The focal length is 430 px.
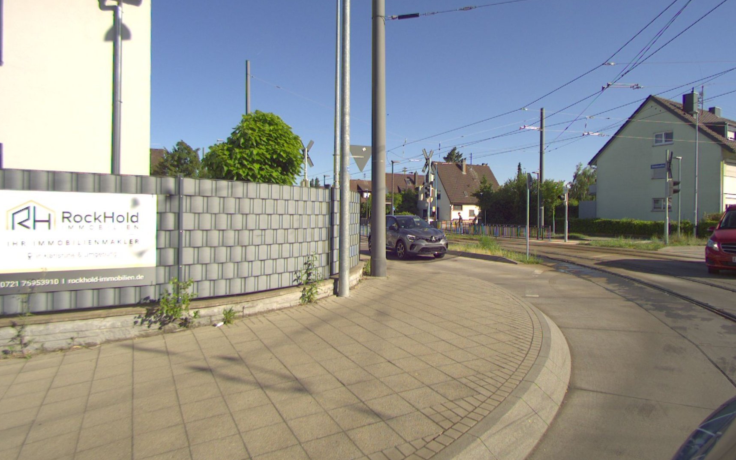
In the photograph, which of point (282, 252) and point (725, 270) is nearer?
point (282, 252)

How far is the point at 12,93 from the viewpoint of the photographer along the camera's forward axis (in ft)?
28.2

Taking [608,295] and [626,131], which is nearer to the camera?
[608,295]

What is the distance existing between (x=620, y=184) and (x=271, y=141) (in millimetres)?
40111

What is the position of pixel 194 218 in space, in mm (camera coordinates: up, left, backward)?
(132, 2087, -5119)

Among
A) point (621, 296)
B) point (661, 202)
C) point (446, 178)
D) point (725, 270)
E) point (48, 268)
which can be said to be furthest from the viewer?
point (446, 178)

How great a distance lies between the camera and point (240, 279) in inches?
217

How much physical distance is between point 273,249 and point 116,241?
6.12 ft

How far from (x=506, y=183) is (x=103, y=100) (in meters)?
42.3

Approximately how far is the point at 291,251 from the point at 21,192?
3092 mm

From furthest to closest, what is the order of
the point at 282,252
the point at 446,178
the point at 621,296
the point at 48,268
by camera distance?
1. the point at 446,178
2. the point at 621,296
3. the point at 282,252
4. the point at 48,268

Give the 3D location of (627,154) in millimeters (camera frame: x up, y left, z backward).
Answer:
(6680, -23894, -38983)

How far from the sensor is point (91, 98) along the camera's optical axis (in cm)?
928

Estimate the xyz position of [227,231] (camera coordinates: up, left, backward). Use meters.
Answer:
(-0.02, 1.77, -5.38)

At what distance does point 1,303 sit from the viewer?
4.25 metres

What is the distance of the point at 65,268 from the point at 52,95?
6457mm

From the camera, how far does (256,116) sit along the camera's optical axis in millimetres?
8850

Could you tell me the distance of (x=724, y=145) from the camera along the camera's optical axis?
32643mm

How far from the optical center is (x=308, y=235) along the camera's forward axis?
6.46 m

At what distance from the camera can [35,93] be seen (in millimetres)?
8776

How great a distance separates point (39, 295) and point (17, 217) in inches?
30.9

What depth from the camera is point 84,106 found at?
921cm

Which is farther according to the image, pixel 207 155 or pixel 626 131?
pixel 626 131
